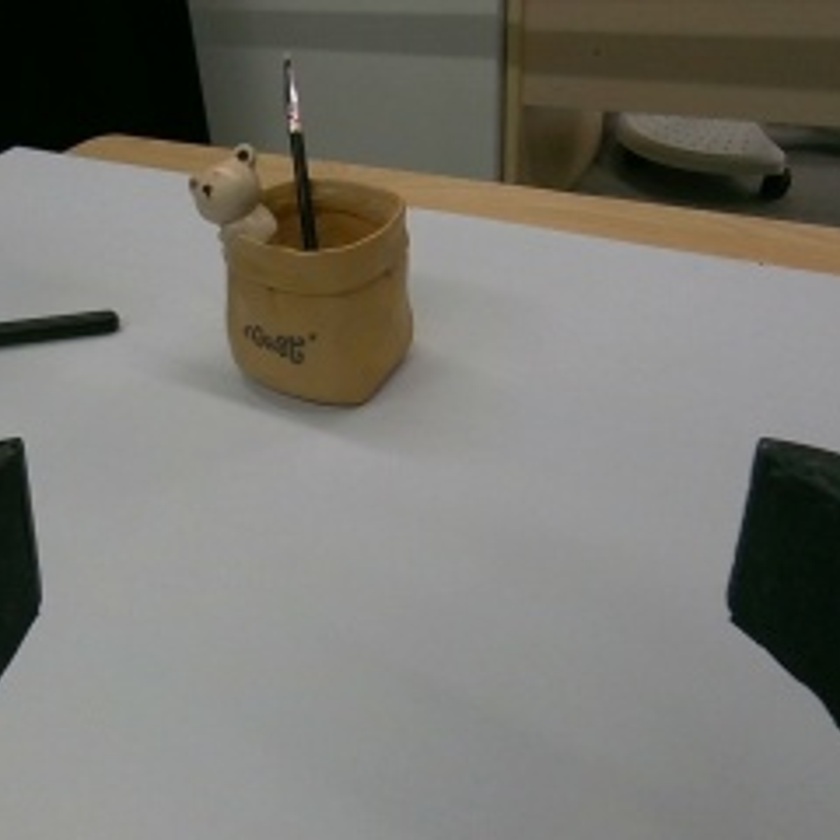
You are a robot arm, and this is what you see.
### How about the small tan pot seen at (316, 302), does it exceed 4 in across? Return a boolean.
false

